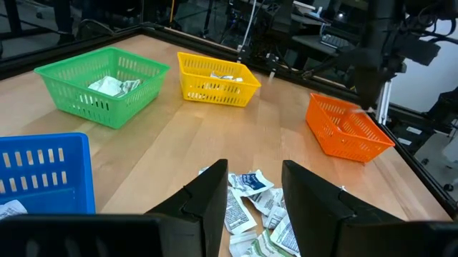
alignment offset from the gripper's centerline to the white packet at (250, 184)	1.3 centimetres to the right, 10.1 centimetres down
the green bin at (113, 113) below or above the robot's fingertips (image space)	above
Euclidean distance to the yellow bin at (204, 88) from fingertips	33.1 centimetres
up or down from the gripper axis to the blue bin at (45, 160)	down
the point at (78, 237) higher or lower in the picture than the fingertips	lower
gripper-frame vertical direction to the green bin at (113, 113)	down
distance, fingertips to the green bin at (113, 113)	24.7 centimetres
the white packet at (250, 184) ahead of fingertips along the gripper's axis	14.5 centimetres
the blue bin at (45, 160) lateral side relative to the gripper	left
